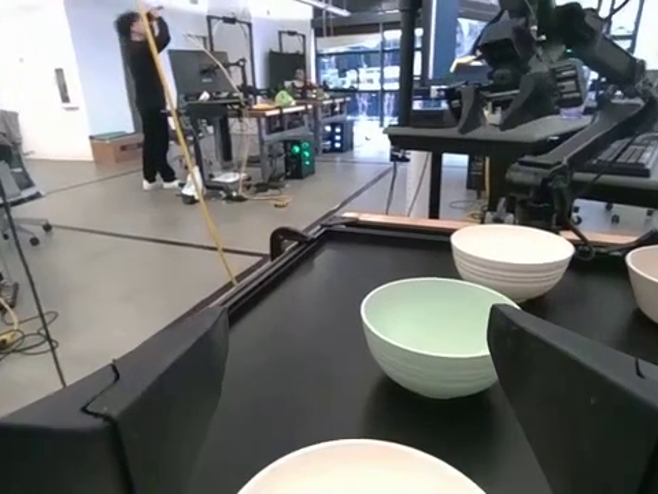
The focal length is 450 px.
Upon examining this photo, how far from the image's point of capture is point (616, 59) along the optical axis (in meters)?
0.684

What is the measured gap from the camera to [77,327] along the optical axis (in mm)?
2265

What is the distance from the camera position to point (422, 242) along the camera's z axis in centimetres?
80.2

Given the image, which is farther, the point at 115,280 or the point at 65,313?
the point at 115,280

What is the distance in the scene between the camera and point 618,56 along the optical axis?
0.684m

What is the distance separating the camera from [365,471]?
0.271 m

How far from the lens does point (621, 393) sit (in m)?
0.067

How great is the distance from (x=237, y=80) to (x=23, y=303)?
10.519 feet

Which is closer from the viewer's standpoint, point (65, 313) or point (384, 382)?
point (384, 382)

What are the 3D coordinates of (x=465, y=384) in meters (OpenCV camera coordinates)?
(0.113, 0.115, 0.370)

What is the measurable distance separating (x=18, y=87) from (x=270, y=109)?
146.21 inches

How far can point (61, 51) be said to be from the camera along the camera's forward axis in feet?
18.382

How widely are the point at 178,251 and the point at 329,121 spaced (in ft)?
10.629

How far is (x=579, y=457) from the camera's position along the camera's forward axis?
0.077 m

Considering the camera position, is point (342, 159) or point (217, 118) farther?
point (342, 159)

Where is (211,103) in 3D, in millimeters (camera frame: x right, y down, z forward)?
(-1118, -1362, 4199)

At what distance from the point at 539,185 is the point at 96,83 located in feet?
21.943

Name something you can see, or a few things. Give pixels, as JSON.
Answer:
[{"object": "person", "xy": [152, 95]}]
